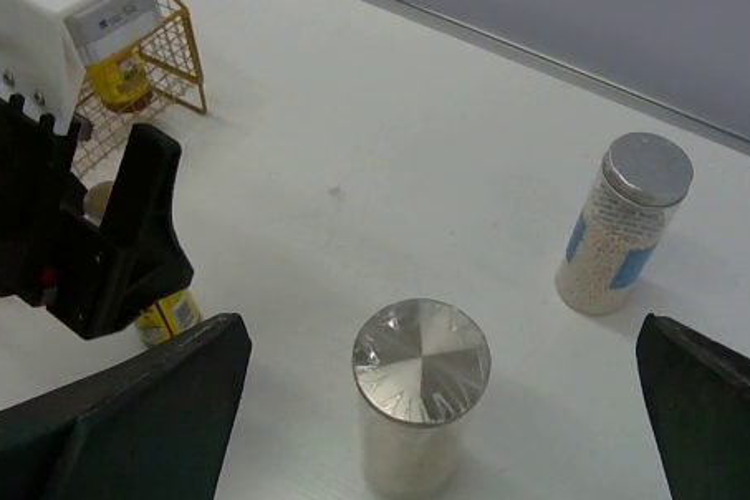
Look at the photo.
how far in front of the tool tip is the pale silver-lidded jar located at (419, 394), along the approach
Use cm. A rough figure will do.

6

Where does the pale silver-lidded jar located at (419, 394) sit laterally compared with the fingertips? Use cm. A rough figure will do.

1 left

